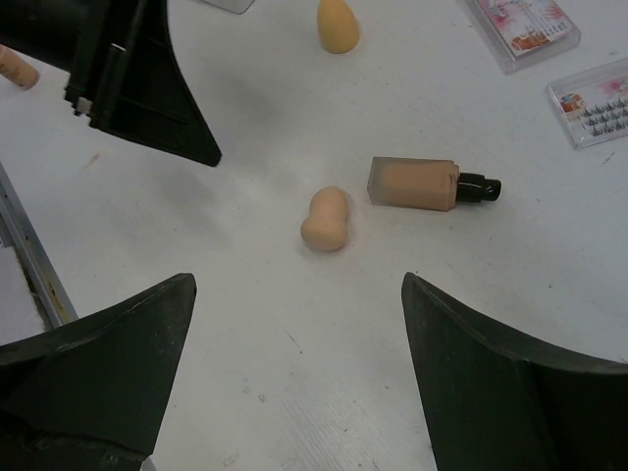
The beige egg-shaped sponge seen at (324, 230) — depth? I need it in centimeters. 30.6 centimetres
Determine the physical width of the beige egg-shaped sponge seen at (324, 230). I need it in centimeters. 3.2 centimetres
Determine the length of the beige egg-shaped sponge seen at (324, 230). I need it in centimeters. 5.3 centimetres
